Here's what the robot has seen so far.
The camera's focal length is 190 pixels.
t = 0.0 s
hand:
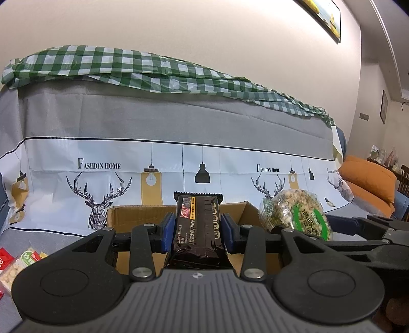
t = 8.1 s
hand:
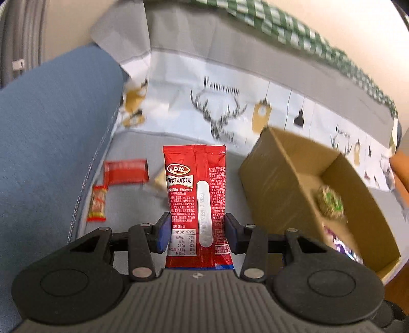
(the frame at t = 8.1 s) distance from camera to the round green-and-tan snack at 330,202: 36 centimeters
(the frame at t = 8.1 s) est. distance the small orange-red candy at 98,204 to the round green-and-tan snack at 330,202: 47 centimeters
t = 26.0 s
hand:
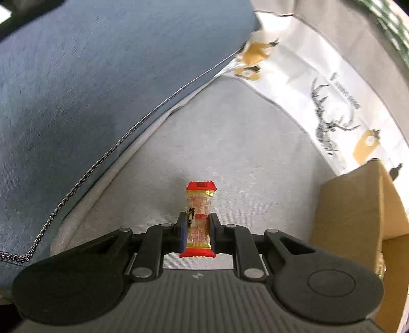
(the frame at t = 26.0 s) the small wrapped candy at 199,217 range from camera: 14 centimeters
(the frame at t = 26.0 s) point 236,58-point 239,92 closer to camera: Point 239,92
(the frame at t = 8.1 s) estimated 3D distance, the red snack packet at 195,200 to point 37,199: 14 centimeters
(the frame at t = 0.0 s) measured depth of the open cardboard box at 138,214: 29 centimeters
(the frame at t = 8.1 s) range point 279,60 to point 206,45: 25 centimeters
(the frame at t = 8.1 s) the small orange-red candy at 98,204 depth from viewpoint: 26 centimeters
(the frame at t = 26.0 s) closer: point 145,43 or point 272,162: Point 145,43
